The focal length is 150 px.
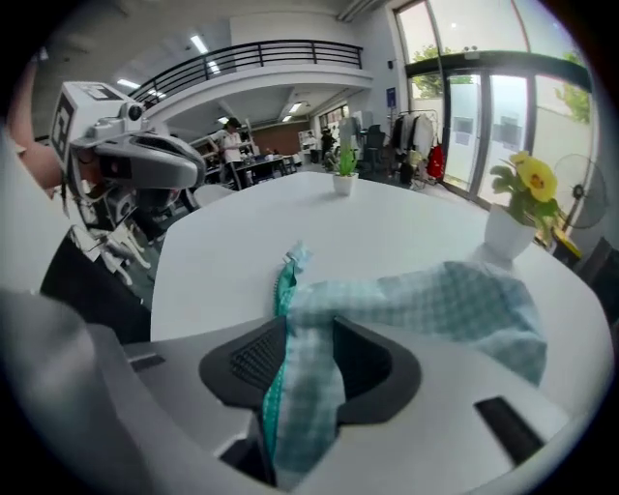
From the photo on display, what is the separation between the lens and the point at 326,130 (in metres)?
4.374

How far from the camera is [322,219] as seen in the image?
9.89 inches

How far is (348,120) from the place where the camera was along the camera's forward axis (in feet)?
11.011

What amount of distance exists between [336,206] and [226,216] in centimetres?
26.3

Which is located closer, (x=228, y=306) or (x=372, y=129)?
(x=228, y=306)

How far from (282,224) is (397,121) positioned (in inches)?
146.27

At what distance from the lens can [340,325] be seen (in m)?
0.092

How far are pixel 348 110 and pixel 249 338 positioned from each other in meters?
5.366

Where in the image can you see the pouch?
(455, 300)

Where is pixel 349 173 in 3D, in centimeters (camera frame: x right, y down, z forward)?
(9.7, -16.9, 32.3)

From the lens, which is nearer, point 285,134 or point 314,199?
point 314,199

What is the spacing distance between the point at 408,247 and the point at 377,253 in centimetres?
4.8

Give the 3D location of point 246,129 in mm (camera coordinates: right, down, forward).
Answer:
(-1549, -2821, 2854)

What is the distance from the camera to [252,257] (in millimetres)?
192

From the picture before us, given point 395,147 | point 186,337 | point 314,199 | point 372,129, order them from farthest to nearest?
point 395,147 > point 372,129 > point 314,199 > point 186,337

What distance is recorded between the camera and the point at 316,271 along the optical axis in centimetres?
16.1

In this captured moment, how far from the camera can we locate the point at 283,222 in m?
0.259

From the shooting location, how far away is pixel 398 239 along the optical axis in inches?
7.35
